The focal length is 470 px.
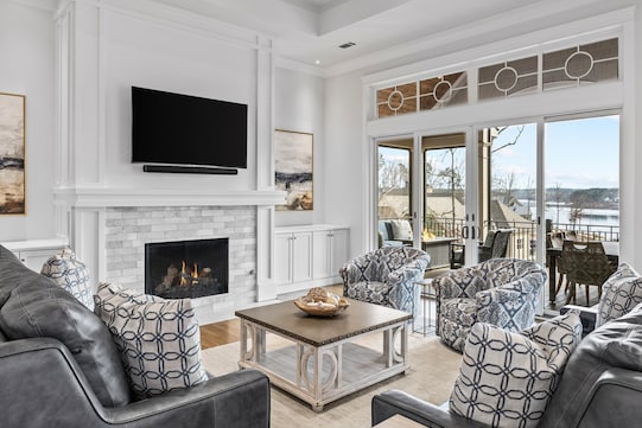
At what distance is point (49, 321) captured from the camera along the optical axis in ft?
4.78

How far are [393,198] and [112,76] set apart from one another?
3.73 meters

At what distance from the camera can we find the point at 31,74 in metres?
4.63

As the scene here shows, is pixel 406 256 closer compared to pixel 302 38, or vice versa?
pixel 406 256

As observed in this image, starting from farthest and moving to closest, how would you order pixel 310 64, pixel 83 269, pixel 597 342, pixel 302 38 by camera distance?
pixel 310 64, pixel 302 38, pixel 83 269, pixel 597 342

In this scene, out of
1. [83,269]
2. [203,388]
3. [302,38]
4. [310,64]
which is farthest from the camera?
[310,64]

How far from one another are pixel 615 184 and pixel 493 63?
1863mm

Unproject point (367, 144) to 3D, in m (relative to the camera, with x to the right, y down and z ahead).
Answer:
(0.65, -0.98, 6.68)

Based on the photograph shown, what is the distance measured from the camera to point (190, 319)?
5.72 feet

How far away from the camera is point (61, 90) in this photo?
462 centimetres

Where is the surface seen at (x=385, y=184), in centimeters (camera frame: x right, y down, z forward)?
(90, -41, 662)

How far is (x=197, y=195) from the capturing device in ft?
16.5

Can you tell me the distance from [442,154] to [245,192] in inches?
97.5

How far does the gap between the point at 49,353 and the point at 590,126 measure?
4857 millimetres

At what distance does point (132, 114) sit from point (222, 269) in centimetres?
189

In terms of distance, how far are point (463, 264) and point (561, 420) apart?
14.7 feet

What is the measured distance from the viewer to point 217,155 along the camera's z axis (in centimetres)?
523

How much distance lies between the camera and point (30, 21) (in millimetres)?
4624

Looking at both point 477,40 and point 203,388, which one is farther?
point 477,40

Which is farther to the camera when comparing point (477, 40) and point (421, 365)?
point (477, 40)

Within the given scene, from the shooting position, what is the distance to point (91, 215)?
444 centimetres

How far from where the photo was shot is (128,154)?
15.5 feet

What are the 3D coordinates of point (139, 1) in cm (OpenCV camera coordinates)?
(-174, -204, 467)
